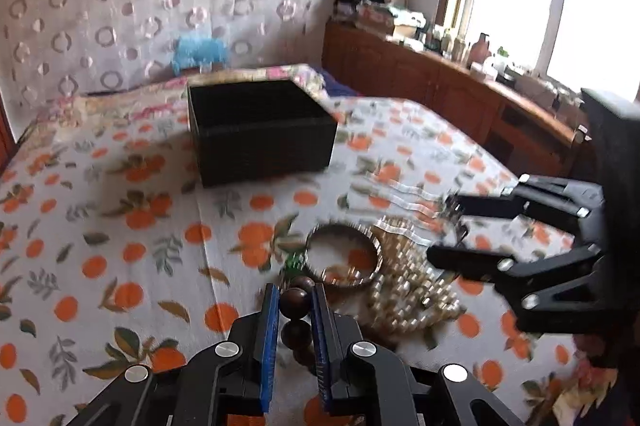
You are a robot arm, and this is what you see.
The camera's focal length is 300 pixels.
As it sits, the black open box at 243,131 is 2 inches tall.
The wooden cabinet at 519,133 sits 38 inches from the camera.
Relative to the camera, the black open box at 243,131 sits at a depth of 9 inches.
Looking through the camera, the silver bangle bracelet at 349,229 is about 9 inches away.
